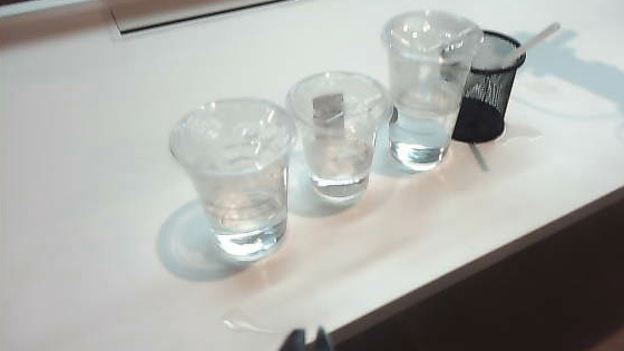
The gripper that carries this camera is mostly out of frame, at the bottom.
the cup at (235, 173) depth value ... 36.3 centimetres
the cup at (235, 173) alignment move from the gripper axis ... left 8.1 centimetres; down 11.3 centimetres
